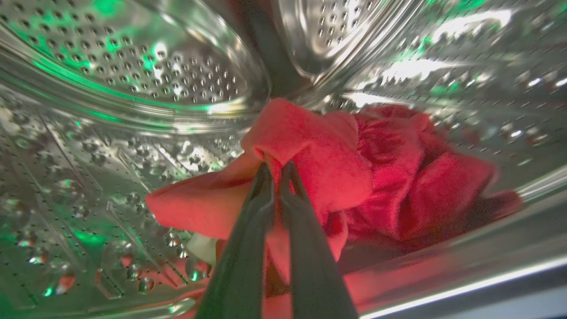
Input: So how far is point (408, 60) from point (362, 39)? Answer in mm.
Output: 73
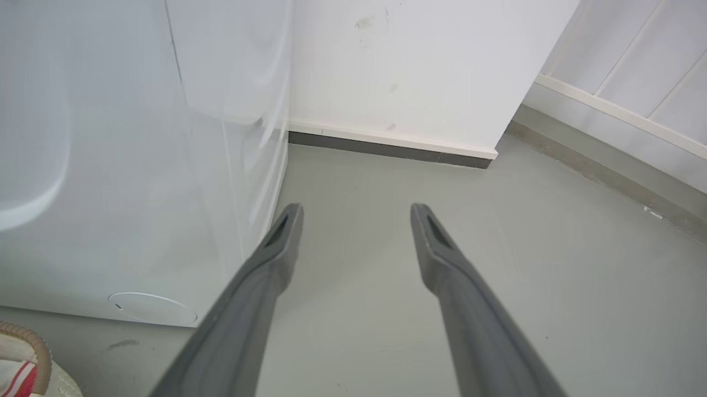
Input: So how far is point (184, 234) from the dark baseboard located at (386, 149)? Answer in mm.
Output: 731
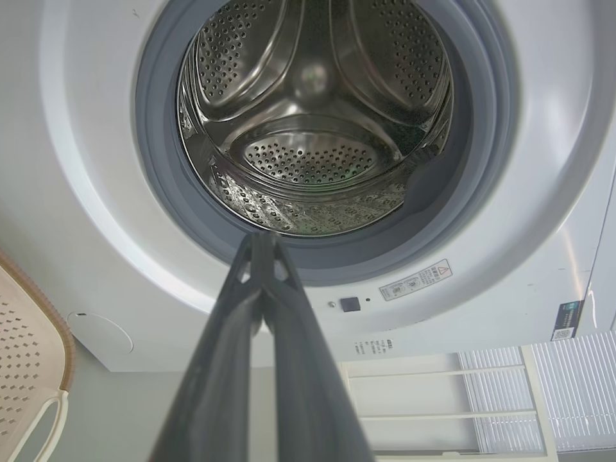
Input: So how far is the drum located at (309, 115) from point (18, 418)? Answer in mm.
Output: 664
